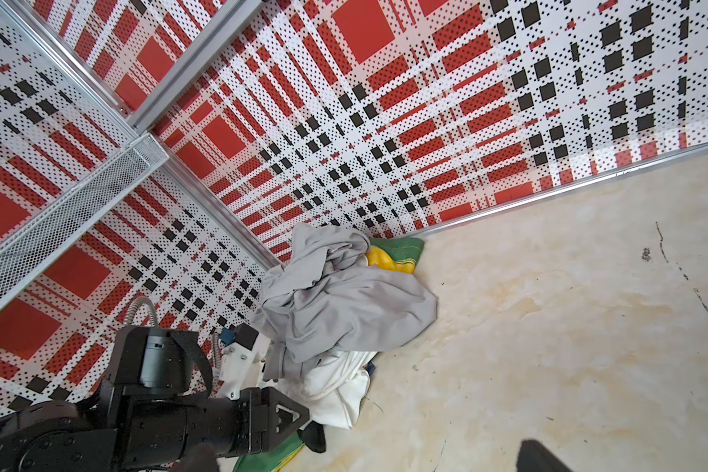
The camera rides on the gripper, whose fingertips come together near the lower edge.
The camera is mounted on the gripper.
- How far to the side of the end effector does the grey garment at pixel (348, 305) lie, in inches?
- 1in left
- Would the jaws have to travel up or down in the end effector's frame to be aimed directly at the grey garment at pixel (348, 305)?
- down
